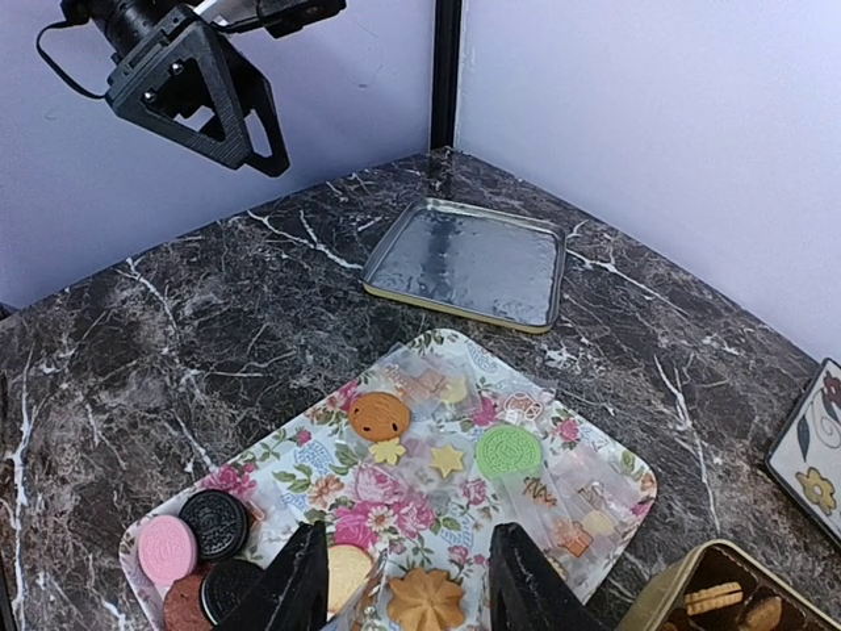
Give the distance from the end effector fingertips to the flowery tray at (310, 472).
(A) 7.8 in (B) 4.6 in
(A)
